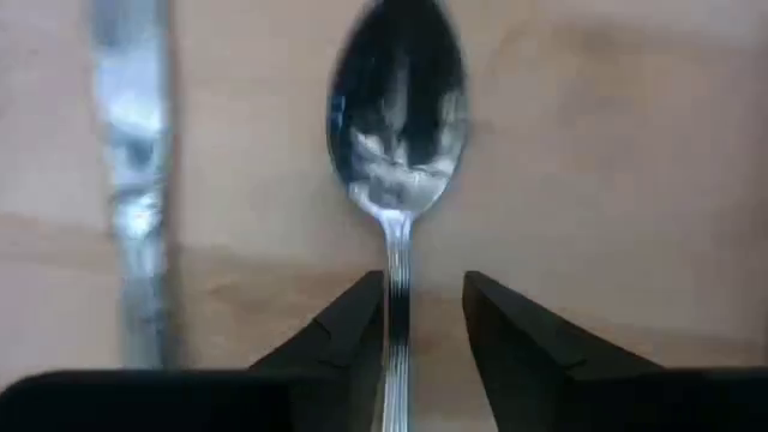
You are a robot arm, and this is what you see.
**Question:** Pushing a blind up over this picture from the bottom, which disappears first: the knife at x=129, y=22 or the spoon at x=399, y=125?
**Answer:** The spoon

**Question:** If the arm was aimed at the spoon at x=399, y=125 but stopped at the knife at x=129, y=22, on which side of its target did it miss, left or right?
**Answer:** Left

**Question:** If the knife at x=129, y=22 and the spoon at x=399, y=125 exchange spots in this image, where does the knife at x=129, y=22 sit relative to the spoon at x=399, y=125, right or left?
**Answer:** Right

